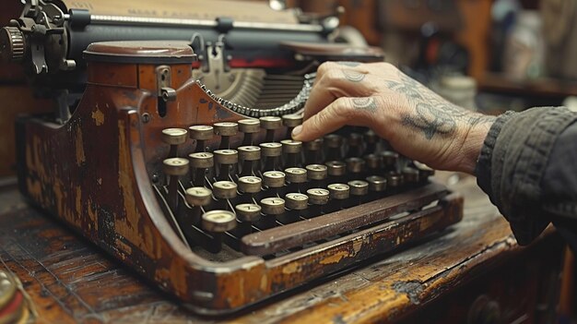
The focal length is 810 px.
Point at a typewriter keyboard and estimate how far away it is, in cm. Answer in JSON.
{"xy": [279, 186], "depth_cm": 58.8}
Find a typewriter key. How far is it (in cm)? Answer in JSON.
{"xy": [173, 176], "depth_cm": 55.3}
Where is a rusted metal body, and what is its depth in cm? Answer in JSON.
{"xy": [127, 175], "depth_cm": 55.0}
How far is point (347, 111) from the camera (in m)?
0.632
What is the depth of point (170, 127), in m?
0.567
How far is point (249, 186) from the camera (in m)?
0.569
